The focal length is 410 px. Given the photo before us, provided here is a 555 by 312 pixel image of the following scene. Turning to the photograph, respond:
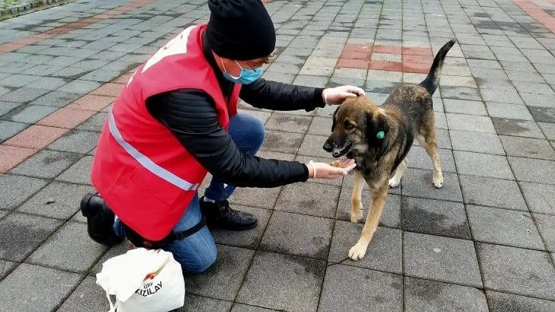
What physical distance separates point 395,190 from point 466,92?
3.15 metres

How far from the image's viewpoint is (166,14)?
36.0 ft

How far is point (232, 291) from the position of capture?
2.80 metres

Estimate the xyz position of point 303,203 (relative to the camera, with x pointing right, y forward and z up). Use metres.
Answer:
(0.24, 3.72, -0.44)

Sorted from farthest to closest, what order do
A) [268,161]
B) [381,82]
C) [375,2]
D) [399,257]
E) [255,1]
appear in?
1. [375,2]
2. [381,82]
3. [399,257]
4. [268,161]
5. [255,1]

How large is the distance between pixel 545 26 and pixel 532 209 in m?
8.54

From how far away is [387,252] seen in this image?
3.16 m

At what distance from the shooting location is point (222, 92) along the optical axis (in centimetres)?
258

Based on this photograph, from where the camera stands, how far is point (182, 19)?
413 inches

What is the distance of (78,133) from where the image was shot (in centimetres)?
489

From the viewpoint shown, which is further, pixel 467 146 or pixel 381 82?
pixel 381 82

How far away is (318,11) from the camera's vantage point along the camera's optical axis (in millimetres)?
11761

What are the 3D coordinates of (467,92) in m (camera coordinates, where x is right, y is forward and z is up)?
(2.88, 6.18, 0.96)

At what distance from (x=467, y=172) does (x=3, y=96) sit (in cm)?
619

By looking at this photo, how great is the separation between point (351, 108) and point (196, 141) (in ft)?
3.89

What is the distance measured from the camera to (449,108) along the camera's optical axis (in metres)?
5.66

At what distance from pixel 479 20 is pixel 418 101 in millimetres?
8595

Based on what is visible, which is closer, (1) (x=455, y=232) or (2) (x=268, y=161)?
(2) (x=268, y=161)

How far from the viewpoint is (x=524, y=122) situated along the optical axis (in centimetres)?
525

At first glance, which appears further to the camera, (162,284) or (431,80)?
(431,80)

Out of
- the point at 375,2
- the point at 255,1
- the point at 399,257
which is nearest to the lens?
the point at 255,1

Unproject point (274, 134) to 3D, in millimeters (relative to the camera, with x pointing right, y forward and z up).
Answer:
(-40, 4977, 267)

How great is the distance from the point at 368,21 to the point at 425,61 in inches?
139
